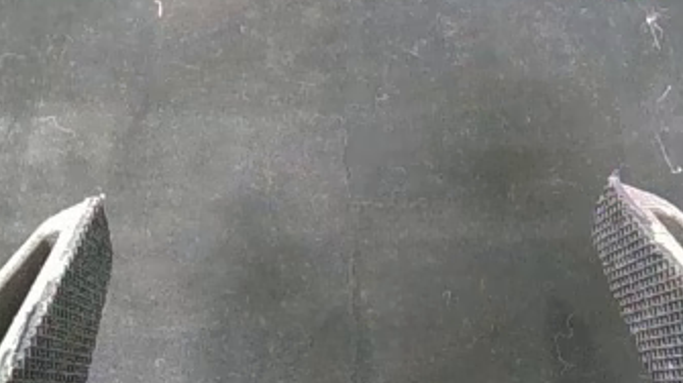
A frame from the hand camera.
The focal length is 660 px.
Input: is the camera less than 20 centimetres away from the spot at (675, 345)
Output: Yep
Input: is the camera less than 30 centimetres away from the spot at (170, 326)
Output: Yep
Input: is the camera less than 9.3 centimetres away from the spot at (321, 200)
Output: Nope
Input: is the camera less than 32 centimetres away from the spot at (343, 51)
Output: Yep
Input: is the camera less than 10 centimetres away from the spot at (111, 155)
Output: Nope
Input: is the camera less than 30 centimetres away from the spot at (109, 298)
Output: Yep
